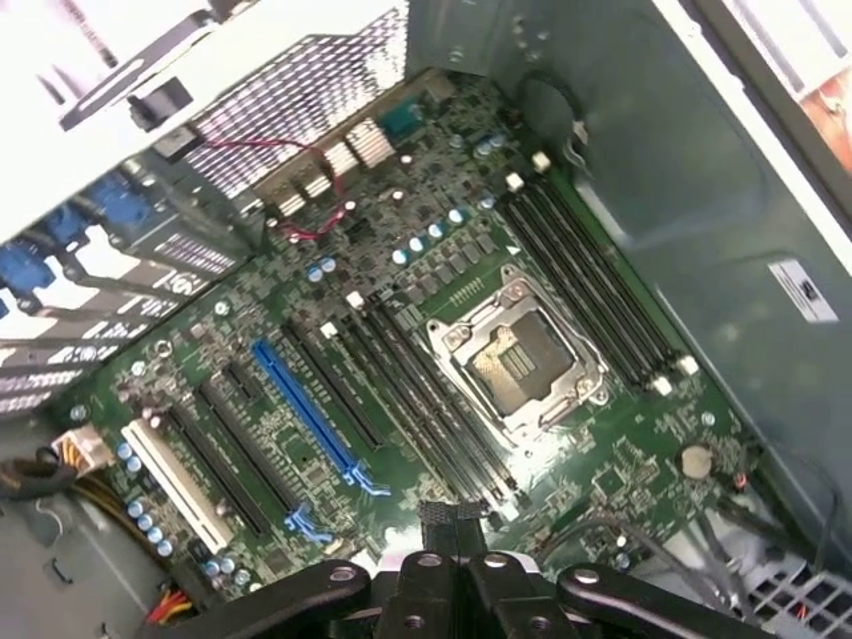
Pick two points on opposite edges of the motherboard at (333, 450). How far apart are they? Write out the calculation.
True size ≈ 32.3 cm
Endpoints: (172, 563), (618, 251)
Size in pixels = √((618 − 172)² + (563 − 251)²) = 544 px
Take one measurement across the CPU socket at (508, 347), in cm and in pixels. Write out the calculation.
True size ≈ 8.3 cm
Endpoints: (474, 309), (566, 412)
Size in pixels = √((566 − 474)² + (412 − 309)²) = 138 px
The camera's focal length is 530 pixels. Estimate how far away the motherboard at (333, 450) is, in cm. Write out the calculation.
Distance = focal length × true size / size in pixels = 530 × 32.3 / 544 = 31.5 cm
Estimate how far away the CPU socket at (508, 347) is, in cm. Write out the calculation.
Distance = focal length × true size / size in pixels = 530 × 8.3 / 138 = 31.9 cm
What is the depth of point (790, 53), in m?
0.358
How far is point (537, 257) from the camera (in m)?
0.317
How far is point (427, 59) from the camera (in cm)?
26.6
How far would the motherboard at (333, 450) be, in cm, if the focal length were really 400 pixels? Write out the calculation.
Distance = focal length × true size / size in pixels = 400 × 32.3 / 544 = 23.7 cm
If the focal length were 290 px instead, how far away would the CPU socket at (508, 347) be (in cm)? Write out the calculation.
Distance = focal length × true size / size in pixels = 290 × 8.3 / 138 = 17.4 cm
